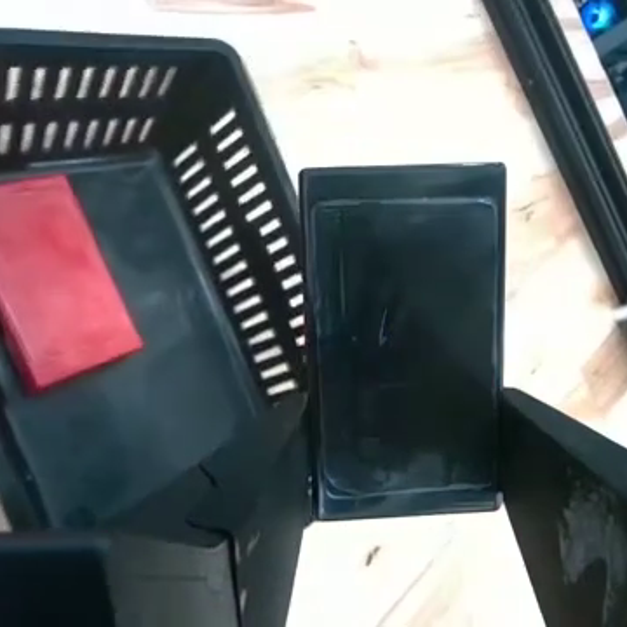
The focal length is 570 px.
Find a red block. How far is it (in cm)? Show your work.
Location: (39, 277)
Endpoints: (2, 185), (86, 371)
Apparent size = sqrt((86 - 2)**2 + (371 - 185)**2) = 204 px
Physical size ~ 6.1 cm
Depth = focal length * physical size / apparent size = 570 * 6.1 / 204 = 17.0 cm
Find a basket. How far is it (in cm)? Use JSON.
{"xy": [56, 105], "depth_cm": 17.3}
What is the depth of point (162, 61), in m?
0.184
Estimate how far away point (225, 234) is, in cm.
21.2
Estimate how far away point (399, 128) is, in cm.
33.3
